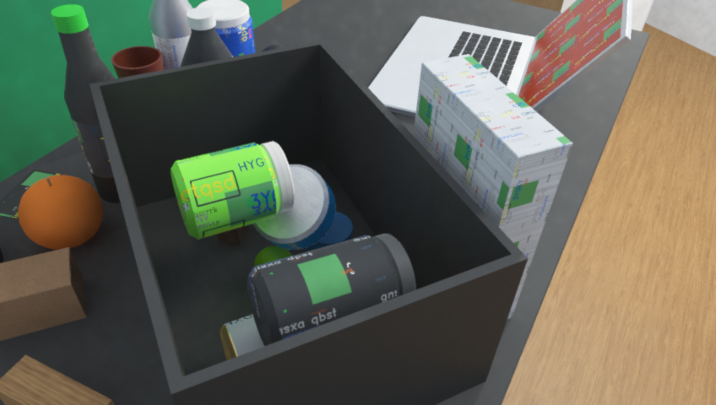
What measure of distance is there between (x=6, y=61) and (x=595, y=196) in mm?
1704

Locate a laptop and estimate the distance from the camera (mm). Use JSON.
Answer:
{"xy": [510, 53], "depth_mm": 999}

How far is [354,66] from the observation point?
97.3 cm

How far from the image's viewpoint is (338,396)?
422 mm

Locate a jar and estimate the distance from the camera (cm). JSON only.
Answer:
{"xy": [327, 284], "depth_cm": 42.7}

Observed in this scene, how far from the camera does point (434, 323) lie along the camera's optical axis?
0.418 meters

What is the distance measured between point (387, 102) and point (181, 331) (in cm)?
47.0

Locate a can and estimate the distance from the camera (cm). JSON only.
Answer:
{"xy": [304, 213], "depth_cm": 56.7}

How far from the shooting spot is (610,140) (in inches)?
85.09

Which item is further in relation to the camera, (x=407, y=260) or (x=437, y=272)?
(x=437, y=272)

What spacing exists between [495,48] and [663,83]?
186.1 centimetres

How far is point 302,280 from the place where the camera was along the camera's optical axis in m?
0.424

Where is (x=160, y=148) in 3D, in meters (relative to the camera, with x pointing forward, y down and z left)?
(0.654, -0.062, 0.227)

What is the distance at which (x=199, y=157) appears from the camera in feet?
1.682

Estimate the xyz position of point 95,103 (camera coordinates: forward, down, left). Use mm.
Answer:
(554, -97, 255)

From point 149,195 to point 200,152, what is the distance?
0.082 metres

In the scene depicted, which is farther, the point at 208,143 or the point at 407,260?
the point at 208,143

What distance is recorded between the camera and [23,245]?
64.1 cm

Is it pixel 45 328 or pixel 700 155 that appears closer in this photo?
pixel 45 328

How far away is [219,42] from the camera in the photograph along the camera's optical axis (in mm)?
648
